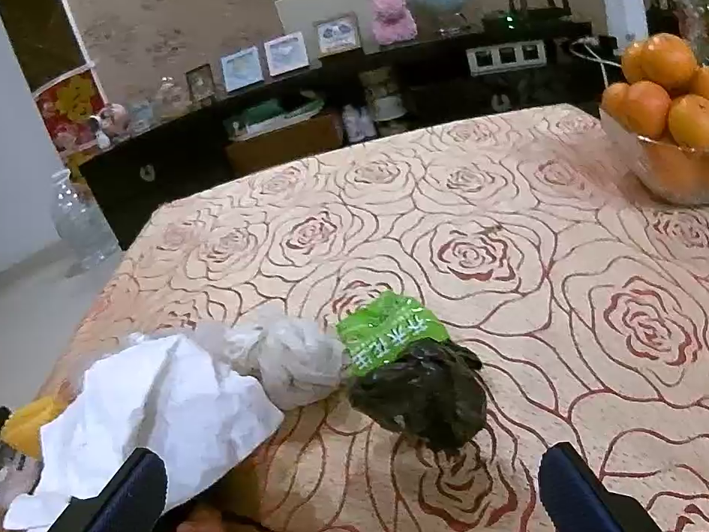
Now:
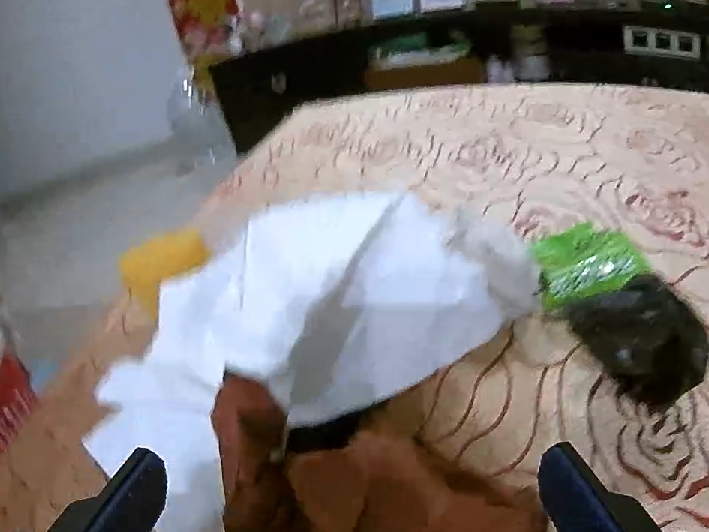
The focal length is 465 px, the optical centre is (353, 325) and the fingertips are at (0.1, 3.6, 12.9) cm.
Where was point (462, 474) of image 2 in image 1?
out of view
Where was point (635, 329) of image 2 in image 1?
[405, 396]
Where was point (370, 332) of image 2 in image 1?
[175, 447]
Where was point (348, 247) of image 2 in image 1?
[143, 389]
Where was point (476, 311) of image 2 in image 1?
[255, 414]
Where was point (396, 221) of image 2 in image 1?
[179, 358]
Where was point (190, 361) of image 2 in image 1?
[62, 488]
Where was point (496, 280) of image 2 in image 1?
[296, 372]
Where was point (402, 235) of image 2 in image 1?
[185, 368]
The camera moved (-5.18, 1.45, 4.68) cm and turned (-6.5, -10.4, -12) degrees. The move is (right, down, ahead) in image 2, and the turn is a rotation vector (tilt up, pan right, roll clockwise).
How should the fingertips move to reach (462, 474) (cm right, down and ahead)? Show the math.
Match in image 1: out of view, so can't triangulate
Depth by eye ≈ 13.5 cm
Right of the camera ≈ 3.4 cm
Down from the camera ≈ 4.6 cm
From the fingertips = (right, down, depth) − fingertips = (3.4, 4.6, 13.5) − (0.1, 3.6, 12.9) = (3.3, 1.0, 0.6) cm
Between the fingers? maybe
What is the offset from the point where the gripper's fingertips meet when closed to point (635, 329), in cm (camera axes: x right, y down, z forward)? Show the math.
Match in image 1: (405, 396)
Lens distortion: too large to triangulate
Depth by eye ≈ 14.9 cm
Right of the camera ≈ 10.4 cm
Down from the camera ≈ 0.2 cm
From the fingertips = (right, down, depth) − fingertips = (10.4, 0.2, 14.9) − (0.1, 3.6, 12.9) = (10.3, -3.4, 2.0) cm
Between the fingers? no
